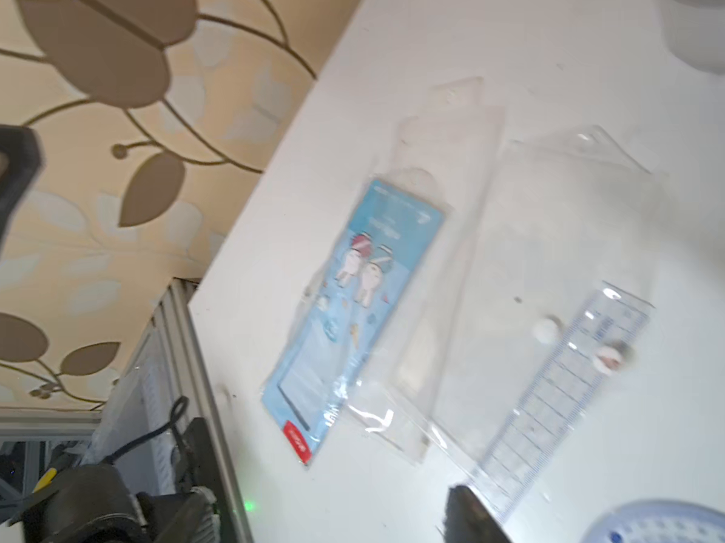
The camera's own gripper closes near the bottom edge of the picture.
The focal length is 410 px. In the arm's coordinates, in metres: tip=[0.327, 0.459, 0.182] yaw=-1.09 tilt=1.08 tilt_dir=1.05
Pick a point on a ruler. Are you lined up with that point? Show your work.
Ruler: pixel (611, 317)
Spot straight below the gripper: (556, 487)
Gap right in the image ~ 0.039 m
Gap up in the image ~ 0.073 m
Image right, in the arm's axes = (cos(yaw), sin(yaw)) = (cos(-1.09), sin(-1.09)) = (0.462, -0.887)
Image up, in the arm's axes = (-sin(yaw), cos(yaw)) = (0.887, 0.462)
Move = gap right * image right + gap up * image up = 0.039 * (0.462, -0.887) + 0.073 * (0.887, 0.462) = (0.083, -0.001) m
Goal = tip + move = (0.327, 0.459) + (0.083, -0.001) = (0.410, 0.458) m
Distance to move = sqrt(0.083**2 + (-0.001)**2) = 0.083 m
Lined up (within 0.02 m)? 0.083 >= 0.02, so no
